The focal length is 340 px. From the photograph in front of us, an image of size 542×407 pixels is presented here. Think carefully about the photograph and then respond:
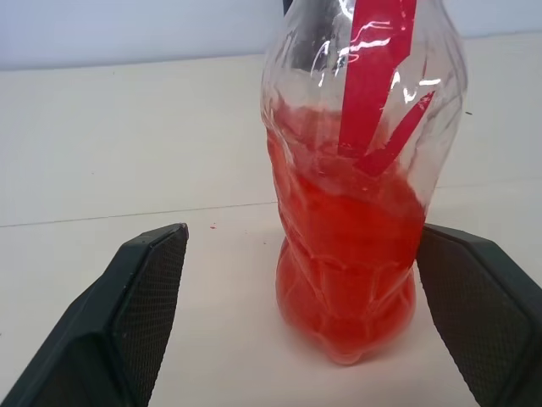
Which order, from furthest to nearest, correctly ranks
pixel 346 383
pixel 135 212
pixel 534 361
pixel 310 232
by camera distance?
pixel 135 212, pixel 346 383, pixel 310 232, pixel 534 361

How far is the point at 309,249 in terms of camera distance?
0.095 meters

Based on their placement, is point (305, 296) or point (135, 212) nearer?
point (305, 296)

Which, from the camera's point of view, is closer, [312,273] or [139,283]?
[139,283]

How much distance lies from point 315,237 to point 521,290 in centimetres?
4.6

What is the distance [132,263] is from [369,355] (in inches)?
4.02

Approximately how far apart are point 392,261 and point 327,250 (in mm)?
18

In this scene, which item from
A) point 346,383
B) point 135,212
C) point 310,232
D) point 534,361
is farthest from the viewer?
point 135,212

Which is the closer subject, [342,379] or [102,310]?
[102,310]

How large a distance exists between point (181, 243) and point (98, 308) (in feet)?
0.124

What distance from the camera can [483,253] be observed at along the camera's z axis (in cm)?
7.1

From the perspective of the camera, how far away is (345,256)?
0.089 metres

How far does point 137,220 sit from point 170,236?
14.0 centimetres

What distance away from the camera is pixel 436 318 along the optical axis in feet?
0.283

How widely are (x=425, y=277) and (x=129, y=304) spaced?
76mm

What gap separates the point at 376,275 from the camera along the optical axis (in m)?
0.092

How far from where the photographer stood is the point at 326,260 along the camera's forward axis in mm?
92

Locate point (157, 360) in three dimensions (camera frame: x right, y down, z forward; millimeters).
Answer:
(-26, 35, 76)

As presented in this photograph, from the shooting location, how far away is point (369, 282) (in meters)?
0.094

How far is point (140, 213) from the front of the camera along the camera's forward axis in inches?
8.64

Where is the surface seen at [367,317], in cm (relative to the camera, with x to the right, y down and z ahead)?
(3.1, 3.6, 10.8)

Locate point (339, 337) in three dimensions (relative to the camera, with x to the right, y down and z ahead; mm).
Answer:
(24, 45, 114)

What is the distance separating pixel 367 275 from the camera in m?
0.092
